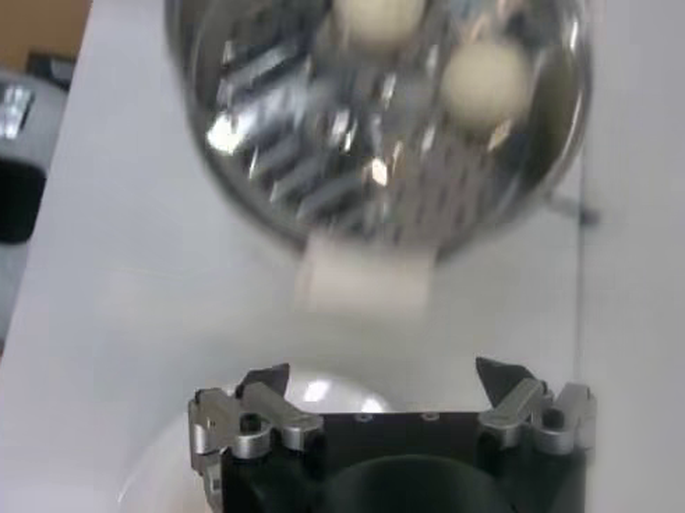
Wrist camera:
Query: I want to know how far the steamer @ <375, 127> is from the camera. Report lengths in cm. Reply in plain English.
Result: Somewhere near 37.7 cm.
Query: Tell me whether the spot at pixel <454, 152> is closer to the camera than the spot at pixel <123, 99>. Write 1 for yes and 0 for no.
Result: 1
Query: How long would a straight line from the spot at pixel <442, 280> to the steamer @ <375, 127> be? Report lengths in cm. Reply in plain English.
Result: They're about 20.9 cm apart.
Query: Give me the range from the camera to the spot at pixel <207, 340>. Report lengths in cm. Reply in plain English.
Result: Depth: 46.7 cm.
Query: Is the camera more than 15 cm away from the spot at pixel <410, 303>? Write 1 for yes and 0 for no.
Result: 1
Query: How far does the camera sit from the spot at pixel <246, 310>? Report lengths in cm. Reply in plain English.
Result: Roughly 47.8 cm from the viewpoint.
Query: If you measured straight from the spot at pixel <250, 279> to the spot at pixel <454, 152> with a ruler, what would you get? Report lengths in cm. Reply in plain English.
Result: They're about 24.1 cm apart.
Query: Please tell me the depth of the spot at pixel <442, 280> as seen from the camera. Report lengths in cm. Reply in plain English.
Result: It's about 51.4 cm away.
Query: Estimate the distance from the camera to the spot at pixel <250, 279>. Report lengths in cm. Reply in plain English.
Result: 48.4 cm or so.
